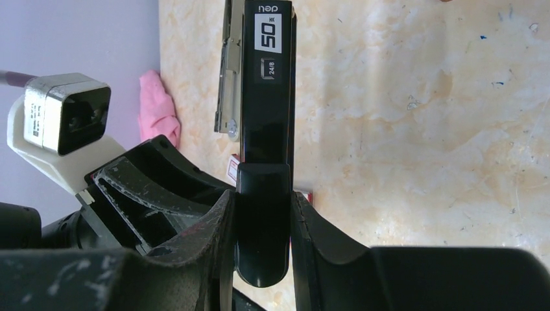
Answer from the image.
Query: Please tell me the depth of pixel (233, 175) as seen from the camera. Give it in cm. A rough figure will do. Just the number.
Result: 43
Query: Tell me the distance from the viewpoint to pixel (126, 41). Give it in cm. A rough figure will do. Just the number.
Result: 71
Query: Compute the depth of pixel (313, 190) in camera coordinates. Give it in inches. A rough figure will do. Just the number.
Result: 13
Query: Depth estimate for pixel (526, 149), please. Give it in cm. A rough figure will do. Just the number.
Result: 17
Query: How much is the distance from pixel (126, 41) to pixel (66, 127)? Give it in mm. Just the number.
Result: 672
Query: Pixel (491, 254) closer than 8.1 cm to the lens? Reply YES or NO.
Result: YES.
